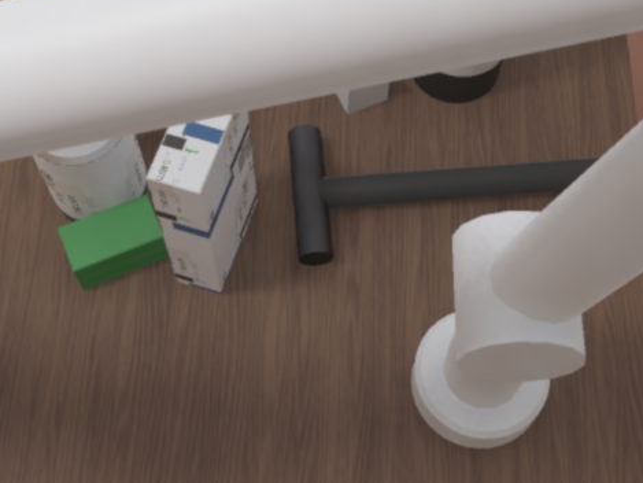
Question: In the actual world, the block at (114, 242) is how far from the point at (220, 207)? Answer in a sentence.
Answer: The distance of the block at (114, 242) from the point at (220, 207) is about 10.7 cm.

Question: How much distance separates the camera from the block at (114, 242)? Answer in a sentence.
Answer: The distance from the camera to the block at (114, 242) is 76.2 cm.

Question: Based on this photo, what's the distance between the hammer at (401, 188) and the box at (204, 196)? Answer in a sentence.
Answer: A string stretched from the hammer at (401, 188) to the box at (204, 196) would measure 20.0 cm.

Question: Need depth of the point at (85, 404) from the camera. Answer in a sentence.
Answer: The depth at the point at (85, 404) is 74.8 cm.

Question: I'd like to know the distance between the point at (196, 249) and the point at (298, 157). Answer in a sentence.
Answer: The segment joining the point at (196, 249) and the point at (298, 157) has a length of 13.3 cm.

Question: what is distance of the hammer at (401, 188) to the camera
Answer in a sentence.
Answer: The depth of the hammer at (401, 188) is 79.7 cm.

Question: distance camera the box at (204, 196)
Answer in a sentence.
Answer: The box at (204, 196) sits 65.0 cm from the camera.

